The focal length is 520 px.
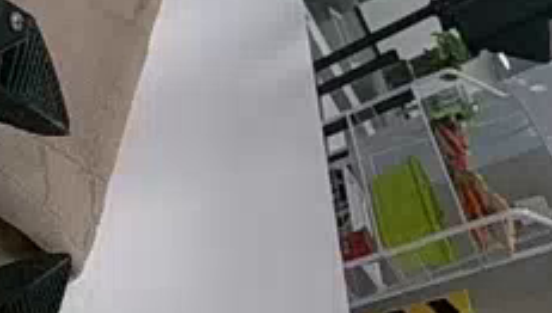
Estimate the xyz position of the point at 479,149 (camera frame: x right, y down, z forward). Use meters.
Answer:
(0.973, -0.030, 2.548)

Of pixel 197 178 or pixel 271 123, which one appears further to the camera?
pixel 271 123

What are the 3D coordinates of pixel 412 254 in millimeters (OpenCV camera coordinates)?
(451, 329, 1733)

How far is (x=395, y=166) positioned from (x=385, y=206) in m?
0.17

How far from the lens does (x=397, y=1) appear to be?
38.729 feet

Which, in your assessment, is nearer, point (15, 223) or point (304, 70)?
point (15, 223)

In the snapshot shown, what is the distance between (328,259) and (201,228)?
266 mm

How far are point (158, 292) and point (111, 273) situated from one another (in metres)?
0.04

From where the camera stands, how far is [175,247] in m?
0.34

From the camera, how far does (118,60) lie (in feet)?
1.03

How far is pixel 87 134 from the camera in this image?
0.27 meters

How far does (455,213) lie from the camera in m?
1.81

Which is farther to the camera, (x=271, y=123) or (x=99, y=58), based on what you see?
(x=271, y=123)

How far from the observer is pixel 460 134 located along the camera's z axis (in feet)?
6.43

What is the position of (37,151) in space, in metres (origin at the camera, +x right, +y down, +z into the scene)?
(-0.110, -0.002, 0.234)

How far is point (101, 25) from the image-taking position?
12.43 inches

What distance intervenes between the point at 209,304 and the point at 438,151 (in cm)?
161.3

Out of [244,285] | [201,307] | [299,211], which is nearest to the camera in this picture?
[201,307]

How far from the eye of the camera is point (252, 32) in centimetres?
71.9

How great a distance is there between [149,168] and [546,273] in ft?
6.96

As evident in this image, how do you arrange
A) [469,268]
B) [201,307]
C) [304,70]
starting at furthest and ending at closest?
[469,268] → [304,70] → [201,307]

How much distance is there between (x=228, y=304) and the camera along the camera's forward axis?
37.3cm

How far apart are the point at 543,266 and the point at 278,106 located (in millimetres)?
1823
